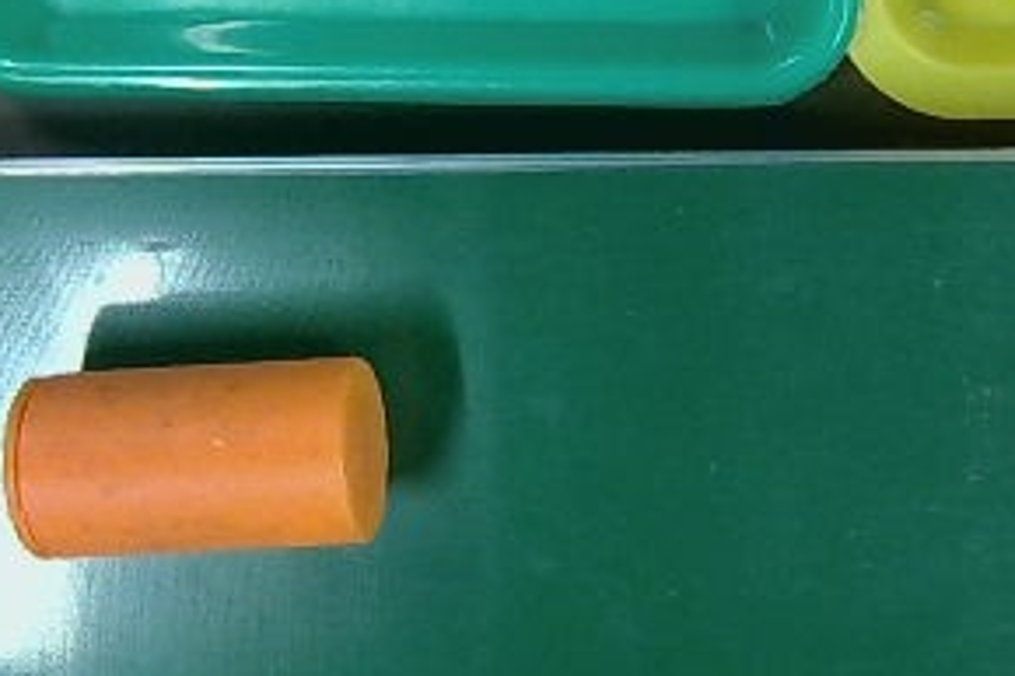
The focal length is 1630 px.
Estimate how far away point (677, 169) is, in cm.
40.3
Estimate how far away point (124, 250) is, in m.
0.41
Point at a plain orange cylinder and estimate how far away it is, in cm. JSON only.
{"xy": [232, 453], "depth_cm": 38.7}
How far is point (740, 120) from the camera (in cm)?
46.3
